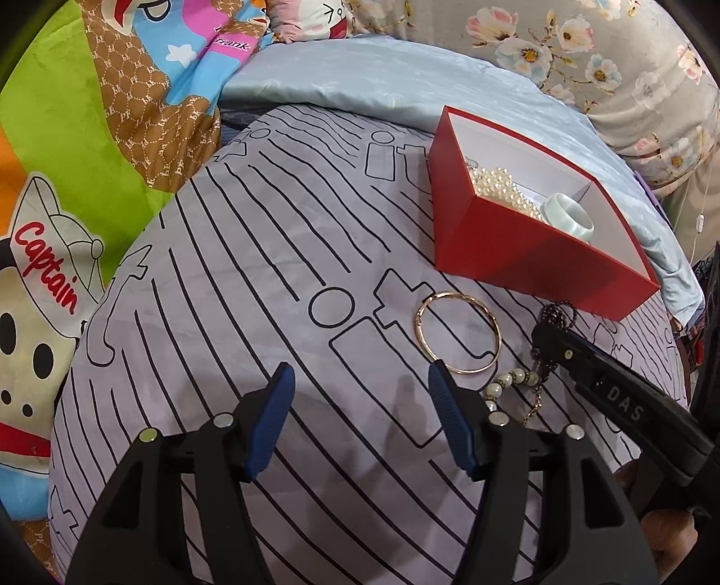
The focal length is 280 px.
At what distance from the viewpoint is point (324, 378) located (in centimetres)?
13.8

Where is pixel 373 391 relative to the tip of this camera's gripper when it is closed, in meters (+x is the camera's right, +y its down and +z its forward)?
(0.007, 0.017, 0.008)

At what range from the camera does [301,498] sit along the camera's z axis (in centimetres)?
10.5

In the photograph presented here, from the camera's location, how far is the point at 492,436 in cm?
6.7

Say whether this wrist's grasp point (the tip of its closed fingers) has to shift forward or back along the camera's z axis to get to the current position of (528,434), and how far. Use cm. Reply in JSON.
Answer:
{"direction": "back", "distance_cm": 6.7}

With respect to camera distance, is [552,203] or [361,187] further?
[552,203]

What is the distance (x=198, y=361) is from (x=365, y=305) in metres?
0.103

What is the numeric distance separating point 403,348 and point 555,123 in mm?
793

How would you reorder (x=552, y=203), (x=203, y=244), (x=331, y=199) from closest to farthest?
(x=203, y=244) < (x=331, y=199) < (x=552, y=203)

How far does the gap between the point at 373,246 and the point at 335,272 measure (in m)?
0.036

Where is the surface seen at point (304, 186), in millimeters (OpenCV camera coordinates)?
(-45, -88, 214)

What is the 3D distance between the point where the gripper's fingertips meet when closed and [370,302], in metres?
0.046

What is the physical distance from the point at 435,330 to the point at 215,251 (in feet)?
0.500

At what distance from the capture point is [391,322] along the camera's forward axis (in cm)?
16.2

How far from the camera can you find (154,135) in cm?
24.9

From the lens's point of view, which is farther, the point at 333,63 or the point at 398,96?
the point at 333,63

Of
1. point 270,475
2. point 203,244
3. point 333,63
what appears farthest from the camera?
point 333,63

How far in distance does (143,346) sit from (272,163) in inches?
7.56

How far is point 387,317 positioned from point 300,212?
102 millimetres

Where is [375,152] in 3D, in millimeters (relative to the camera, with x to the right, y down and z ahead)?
(16, -147, 264)

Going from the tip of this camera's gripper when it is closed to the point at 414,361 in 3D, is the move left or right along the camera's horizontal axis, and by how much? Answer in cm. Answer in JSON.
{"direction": "right", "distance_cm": 3.1}

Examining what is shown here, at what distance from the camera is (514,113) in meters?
0.408

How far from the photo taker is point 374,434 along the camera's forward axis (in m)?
0.127

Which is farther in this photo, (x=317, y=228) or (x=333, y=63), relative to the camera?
(x=333, y=63)

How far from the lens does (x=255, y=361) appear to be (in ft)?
0.447

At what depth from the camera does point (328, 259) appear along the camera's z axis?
0.584 ft

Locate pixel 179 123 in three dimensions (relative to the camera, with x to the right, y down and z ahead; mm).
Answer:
(-231, -217, 249)
